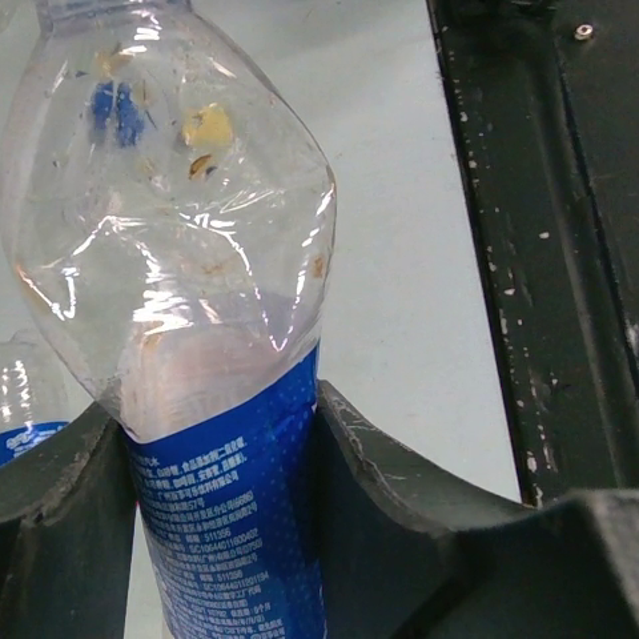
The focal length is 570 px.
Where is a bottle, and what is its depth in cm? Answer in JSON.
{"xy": [169, 189], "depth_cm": 9.9}
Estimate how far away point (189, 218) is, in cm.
10.0
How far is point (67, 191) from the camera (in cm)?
9.5
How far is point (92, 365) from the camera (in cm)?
9.5
